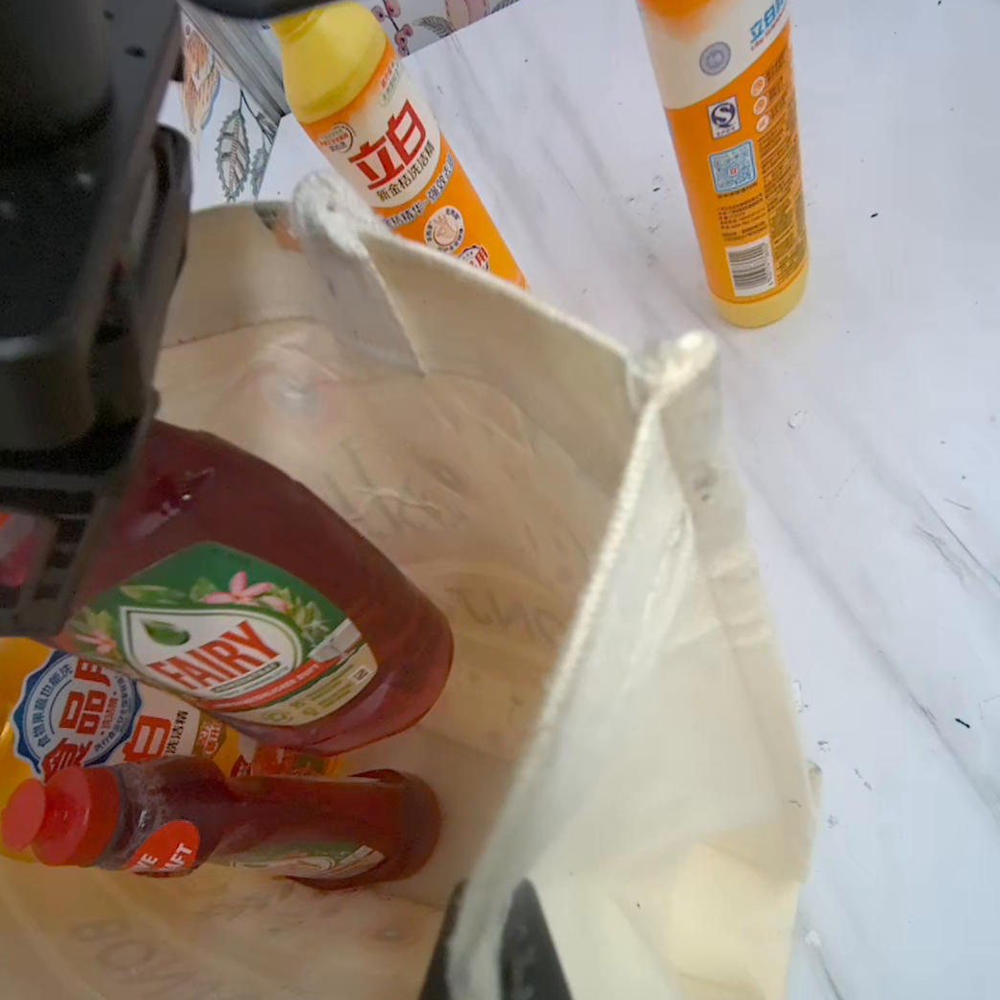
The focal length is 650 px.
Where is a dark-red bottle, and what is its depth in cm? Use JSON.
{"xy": [157, 819], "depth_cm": 22.7}
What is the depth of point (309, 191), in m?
0.131
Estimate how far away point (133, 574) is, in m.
0.154
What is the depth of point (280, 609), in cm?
17.3
